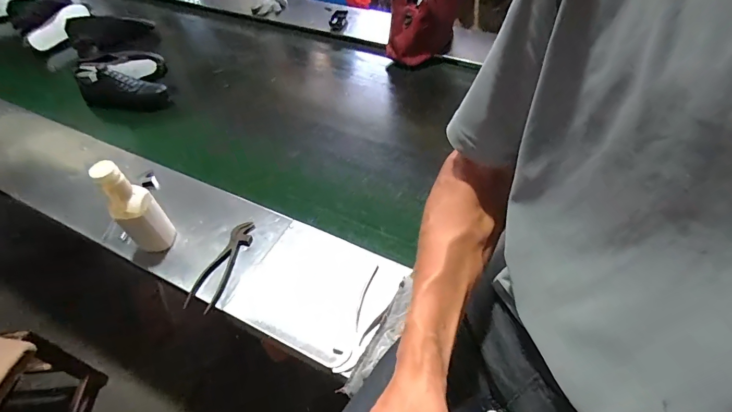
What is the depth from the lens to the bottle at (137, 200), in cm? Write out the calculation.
Opposite edges: (96, 162), (167, 250)
Real size across the view ≈ 20.0 cm
Size in pixels = √((167 − 96)² + (250 − 162)²) = 113 px
Focal length ≈ 380 px
Distance = focal length × real size ÷ size in pixels = 380 × 20.0 ÷ 113 = 67.3 cm
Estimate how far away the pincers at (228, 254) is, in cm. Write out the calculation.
Opposite edges: (255, 226), (203, 314)
Real size across the view ≈ 19.1 cm
Size in pixels = √((255 − 203)² + (314 − 226)²) = 102 px
Distance = focal length × real size ÷ size in pixels = 380 × 19.1 ÷ 102 = 71.2 cm
